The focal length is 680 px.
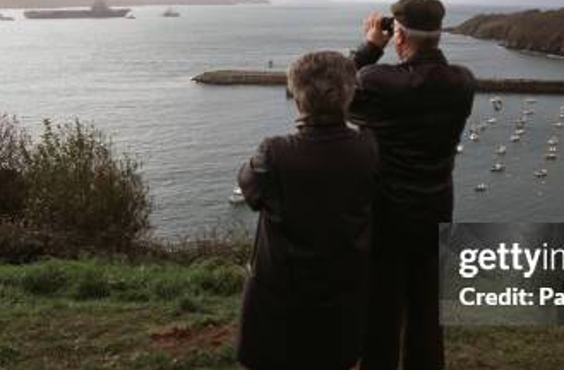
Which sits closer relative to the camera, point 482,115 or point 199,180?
point 199,180

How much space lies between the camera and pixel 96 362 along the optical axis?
4.45 m

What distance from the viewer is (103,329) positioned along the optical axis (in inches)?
201

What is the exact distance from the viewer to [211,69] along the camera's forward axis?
77351mm

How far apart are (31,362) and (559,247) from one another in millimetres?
3587

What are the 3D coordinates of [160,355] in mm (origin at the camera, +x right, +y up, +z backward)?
(-751, -1063, -4399)

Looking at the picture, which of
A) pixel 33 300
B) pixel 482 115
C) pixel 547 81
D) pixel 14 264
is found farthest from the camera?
pixel 547 81

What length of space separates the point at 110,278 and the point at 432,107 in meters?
4.66

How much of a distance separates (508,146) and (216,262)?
110ft

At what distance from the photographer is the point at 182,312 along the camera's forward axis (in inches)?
217

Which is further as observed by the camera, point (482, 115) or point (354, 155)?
point (482, 115)

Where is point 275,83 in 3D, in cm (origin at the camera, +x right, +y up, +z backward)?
(-61, 1012, -6744)

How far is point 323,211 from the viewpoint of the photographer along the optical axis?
261 centimetres

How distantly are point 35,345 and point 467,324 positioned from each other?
120 inches

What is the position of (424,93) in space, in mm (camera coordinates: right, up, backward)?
(648, 418, -3042)

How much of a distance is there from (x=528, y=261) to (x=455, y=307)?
935 millimetres

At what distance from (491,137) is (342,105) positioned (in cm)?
4201

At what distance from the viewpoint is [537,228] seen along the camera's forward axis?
4689mm

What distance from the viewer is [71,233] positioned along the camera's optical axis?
1249cm

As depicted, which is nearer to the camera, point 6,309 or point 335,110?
point 335,110

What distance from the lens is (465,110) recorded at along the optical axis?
317cm

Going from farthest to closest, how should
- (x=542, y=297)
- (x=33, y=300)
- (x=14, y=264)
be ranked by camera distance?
(x=14, y=264)
(x=33, y=300)
(x=542, y=297)

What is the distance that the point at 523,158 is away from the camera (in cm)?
3655
